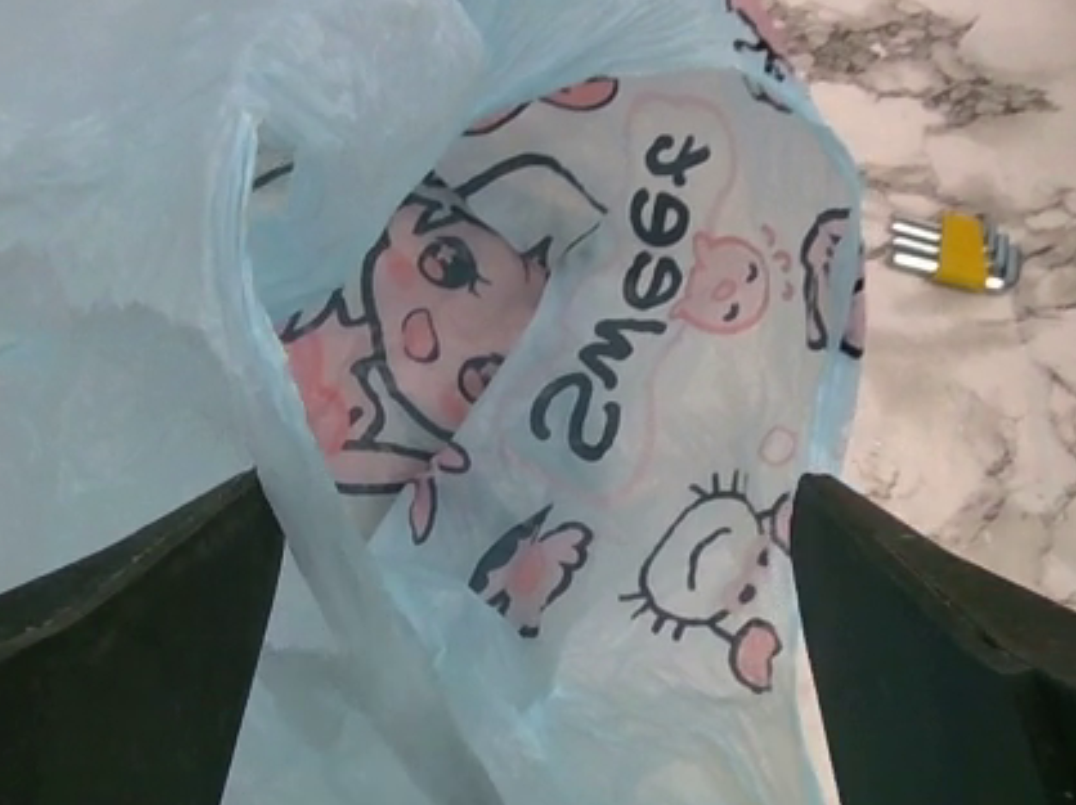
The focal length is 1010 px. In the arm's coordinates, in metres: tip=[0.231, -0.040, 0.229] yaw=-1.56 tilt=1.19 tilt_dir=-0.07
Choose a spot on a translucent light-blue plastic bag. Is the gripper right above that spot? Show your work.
Translucent light-blue plastic bag: pixel (518, 335)
Where the gripper would land: (449, 604)
Error right in the image: about 0.024 m
Error up in the image: about 0.102 m
Image right, in the arm's axes = (cos(yaw), sin(yaw)) = (cos(-1.56), sin(-1.56)) = (0.011, -1.000)
Image up, in the arm's axes = (-sin(yaw), cos(yaw)) = (1.000, 0.011)
Move = error right * image right + error up * image up = 0.024 * (0.011, -1.000) + 0.102 * (1.000, 0.011) = (0.102, -0.023) m
Goal = tip + move = (0.231, -0.040) + (0.102, -0.023) = (0.333, -0.063) m
Distance to move = sqrt(0.102^2 + (-0.023)^2) = 0.105 m
Lined up (within 0.02 m)? 0.105 >= 0.02, so no
